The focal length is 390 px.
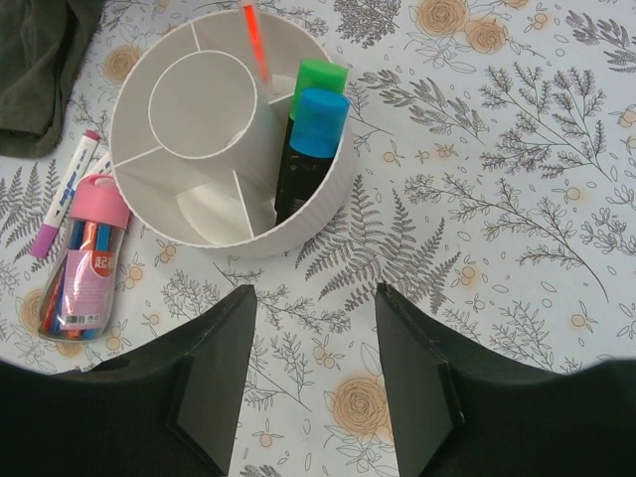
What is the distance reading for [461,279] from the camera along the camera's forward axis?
283 mm

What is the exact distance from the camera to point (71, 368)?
32.8 centimetres

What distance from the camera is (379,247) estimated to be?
0.973 ft

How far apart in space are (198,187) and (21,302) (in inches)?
7.95

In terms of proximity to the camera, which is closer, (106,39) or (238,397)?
(238,397)

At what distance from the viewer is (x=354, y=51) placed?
32.3 cm

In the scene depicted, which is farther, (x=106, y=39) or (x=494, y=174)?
(x=106, y=39)

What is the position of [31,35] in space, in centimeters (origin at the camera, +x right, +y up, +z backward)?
(-25.3, 18.3, -34.1)

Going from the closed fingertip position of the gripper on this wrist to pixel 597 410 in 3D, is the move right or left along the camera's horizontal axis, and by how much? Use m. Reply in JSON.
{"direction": "right", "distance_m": 0.027}

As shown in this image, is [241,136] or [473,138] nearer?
[241,136]

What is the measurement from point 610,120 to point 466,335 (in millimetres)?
187

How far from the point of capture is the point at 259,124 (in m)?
0.207

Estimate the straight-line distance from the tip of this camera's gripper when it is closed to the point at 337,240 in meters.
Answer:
0.156

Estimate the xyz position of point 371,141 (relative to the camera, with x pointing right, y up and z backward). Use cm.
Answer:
(4.2, 8.0, -31.0)

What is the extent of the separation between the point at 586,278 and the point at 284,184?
0.713 feet

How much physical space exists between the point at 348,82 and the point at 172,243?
0.650 feet

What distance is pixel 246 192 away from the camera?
0.229 m

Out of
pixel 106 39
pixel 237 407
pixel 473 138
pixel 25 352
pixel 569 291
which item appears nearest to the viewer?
pixel 237 407

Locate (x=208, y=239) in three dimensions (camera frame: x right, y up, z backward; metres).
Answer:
(-0.082, 0.002, -0.289)

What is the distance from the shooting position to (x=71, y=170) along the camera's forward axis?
0.344 meters

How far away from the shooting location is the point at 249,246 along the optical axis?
223 mm

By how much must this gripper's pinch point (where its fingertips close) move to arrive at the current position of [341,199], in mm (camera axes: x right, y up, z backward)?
(17, 49, -117)

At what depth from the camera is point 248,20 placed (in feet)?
0.776

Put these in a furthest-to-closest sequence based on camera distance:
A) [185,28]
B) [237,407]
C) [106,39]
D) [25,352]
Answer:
[106,39] → [25,352] → [185,28] → [237,407]

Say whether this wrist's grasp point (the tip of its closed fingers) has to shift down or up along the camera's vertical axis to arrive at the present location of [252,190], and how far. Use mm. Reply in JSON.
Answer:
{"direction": "up", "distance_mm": 52}

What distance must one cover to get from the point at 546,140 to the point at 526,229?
0.068m

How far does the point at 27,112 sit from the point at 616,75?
47.9cm
